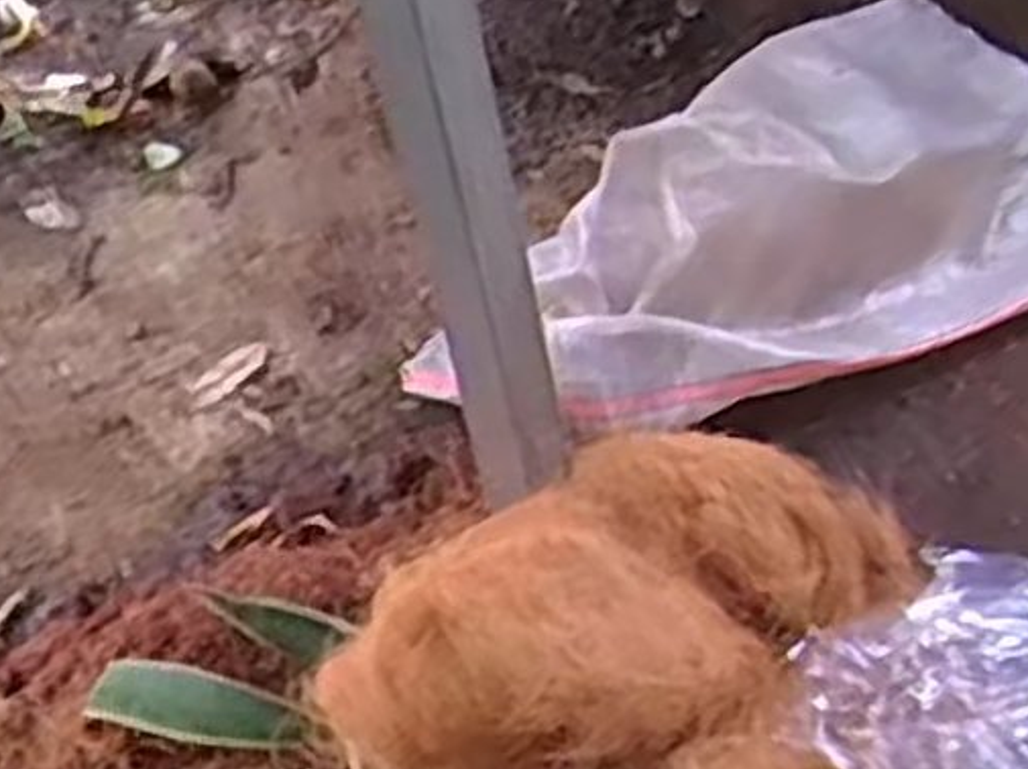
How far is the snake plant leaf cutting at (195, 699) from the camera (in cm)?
106.9
